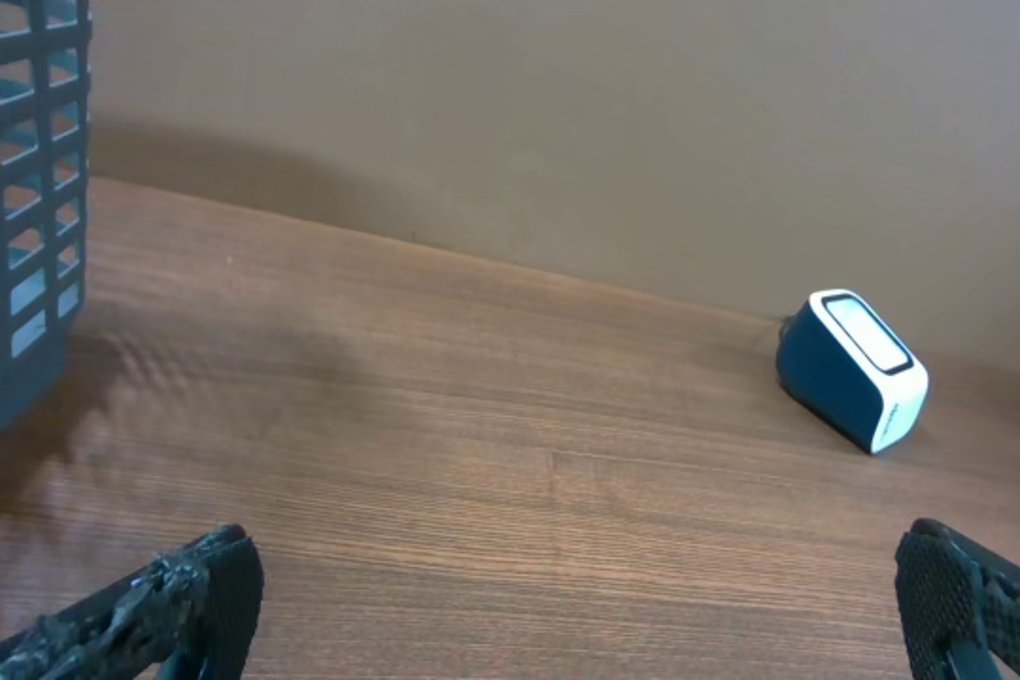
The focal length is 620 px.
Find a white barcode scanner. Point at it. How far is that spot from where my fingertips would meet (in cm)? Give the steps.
Where the fingertips would meet: at (575, 558), depth ≈ 9.5 cm
White barcode scanner: at (852, 374), depth ≈ 48.3 cm
Ahead = object depth − fingertip depth = 48.3 − 9.5 = 38.8 cm
Right of the fingertips ≈ 21.5 cm
Down from the fingertips ≈ -0.7 cm
Total distance = √(ahead² + right² + down²) = √(38.8² + 21.5² + (-0.7)²) = 44.4 cm
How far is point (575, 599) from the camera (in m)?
0.29
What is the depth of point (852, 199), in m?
0.62
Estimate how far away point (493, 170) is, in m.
0.58
